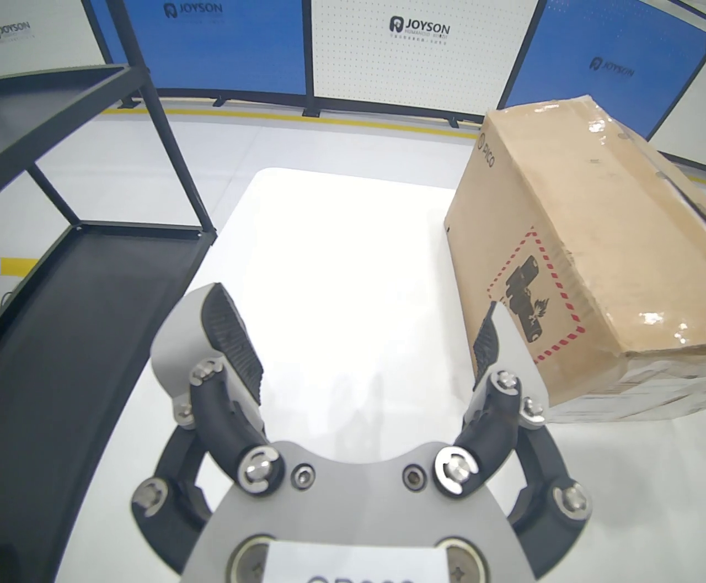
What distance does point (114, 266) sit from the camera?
0.578 m

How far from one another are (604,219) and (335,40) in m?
2.304

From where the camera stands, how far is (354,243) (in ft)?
1.270

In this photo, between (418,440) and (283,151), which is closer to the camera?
(418,440)

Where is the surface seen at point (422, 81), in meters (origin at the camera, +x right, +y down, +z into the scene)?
(0.477, -1.595, 1.936)

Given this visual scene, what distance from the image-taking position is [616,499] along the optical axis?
0.214 meters

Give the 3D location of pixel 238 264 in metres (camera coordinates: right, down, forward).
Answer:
(-0.160, -0.036, 0.345)

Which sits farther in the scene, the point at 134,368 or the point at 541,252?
the point at 134,368

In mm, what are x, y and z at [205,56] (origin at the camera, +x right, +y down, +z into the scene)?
(-1108, -1681, 1762)

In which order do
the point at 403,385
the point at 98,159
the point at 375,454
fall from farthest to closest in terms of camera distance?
the point at 98,159 > the point at 403,385 > the point at 375,454

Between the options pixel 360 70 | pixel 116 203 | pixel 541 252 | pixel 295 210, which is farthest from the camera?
pixel 360 70

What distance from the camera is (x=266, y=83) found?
1.922 meters

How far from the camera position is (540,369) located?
7.29 inches

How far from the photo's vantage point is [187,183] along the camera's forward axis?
54.0 centimetres

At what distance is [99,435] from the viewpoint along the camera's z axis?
385 millimetres

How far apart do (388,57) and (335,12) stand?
1.439ft

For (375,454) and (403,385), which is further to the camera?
(403,385)

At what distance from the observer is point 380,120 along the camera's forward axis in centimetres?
211.6

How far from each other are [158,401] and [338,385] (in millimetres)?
171

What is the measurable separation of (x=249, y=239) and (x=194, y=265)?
1.056 ft

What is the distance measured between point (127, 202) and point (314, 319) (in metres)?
1.574

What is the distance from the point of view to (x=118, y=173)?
4.637ft

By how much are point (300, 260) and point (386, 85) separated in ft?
7.310
